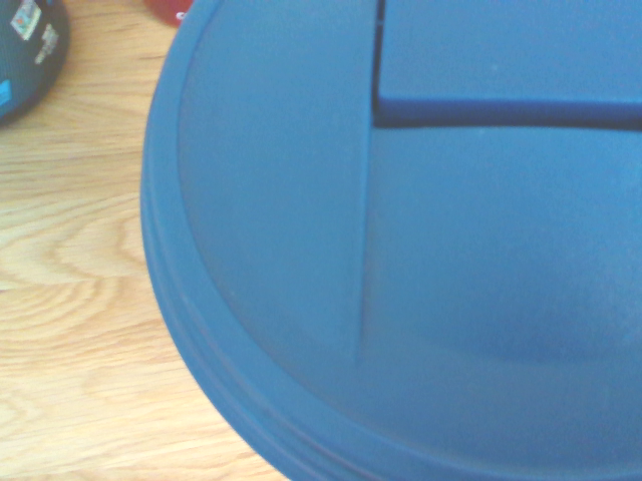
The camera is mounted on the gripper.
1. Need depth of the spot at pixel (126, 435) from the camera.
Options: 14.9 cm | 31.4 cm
31.4 cm
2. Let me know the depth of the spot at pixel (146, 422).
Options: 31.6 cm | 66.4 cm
31.6 cm
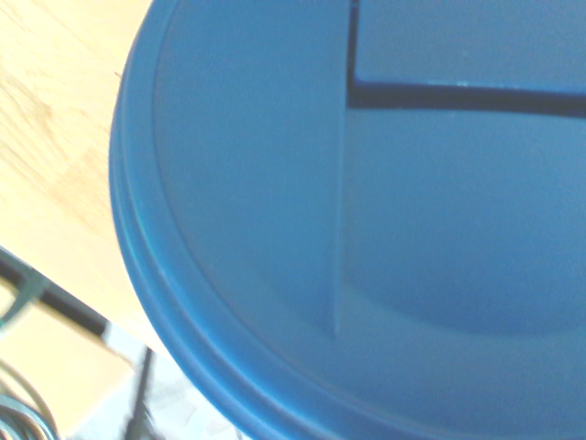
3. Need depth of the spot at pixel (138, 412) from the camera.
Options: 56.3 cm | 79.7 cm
79.7 cm
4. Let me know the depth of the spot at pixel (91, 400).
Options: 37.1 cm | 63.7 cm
63.7 cm
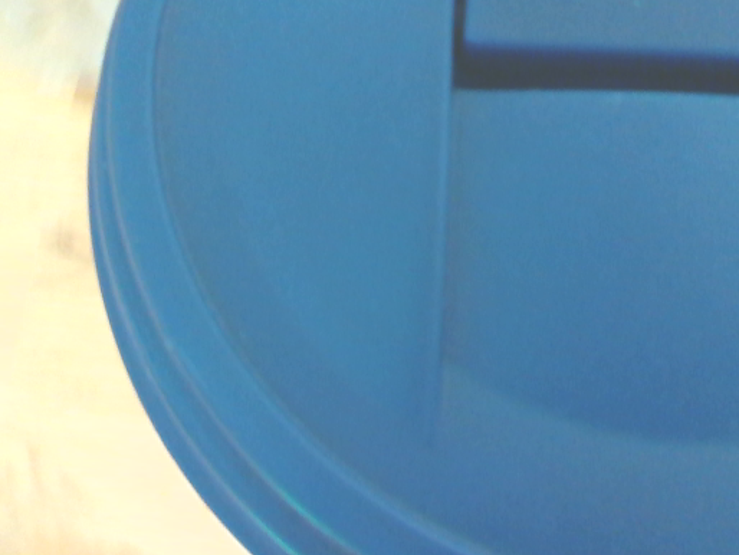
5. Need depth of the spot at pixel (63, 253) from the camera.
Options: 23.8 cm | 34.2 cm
34.2 cm
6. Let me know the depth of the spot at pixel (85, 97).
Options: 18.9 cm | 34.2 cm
34.2 cm
